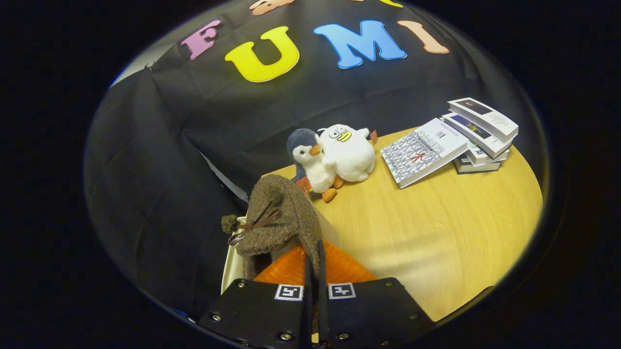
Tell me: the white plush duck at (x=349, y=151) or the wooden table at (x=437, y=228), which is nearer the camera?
wooden table
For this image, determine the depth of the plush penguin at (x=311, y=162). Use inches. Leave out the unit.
16.9
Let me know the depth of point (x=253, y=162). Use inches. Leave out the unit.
32.9
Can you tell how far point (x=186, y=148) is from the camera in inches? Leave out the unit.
25.2
